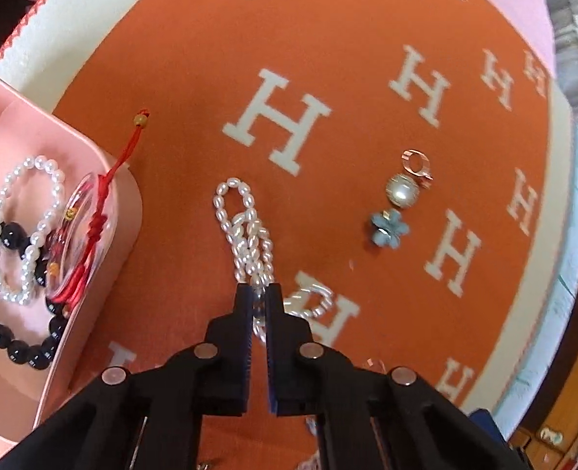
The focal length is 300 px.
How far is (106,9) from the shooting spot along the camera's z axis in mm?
122

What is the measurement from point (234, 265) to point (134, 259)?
53 mm

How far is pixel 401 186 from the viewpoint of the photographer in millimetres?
171

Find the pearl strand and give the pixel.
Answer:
(245, 230)

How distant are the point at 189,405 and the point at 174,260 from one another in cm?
9.8

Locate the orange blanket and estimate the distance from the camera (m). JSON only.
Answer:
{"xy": [179, 64], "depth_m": 0.139}

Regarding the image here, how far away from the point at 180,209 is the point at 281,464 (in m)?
0.188

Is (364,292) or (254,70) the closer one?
(254,70)

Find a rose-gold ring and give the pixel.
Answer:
(415,163)

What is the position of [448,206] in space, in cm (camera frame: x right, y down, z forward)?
(11.1, -1.8, 18.7)

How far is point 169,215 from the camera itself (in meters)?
0.144

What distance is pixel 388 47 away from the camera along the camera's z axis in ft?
0.562

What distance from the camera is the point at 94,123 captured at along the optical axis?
130mm

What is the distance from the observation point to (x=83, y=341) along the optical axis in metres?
0.125

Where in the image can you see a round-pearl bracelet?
(24,216)

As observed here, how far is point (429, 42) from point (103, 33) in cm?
23.4

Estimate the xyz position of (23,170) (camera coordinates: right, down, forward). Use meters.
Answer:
(-0.148, -0.033, 0.115)

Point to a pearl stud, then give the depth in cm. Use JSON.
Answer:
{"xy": [400, 192], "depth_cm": 17.1}

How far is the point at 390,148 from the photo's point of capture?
173 millimetres

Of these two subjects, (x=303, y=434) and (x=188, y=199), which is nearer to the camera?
(x=188, y=199)

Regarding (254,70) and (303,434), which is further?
(303,434)

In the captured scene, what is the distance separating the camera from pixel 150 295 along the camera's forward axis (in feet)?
0.470
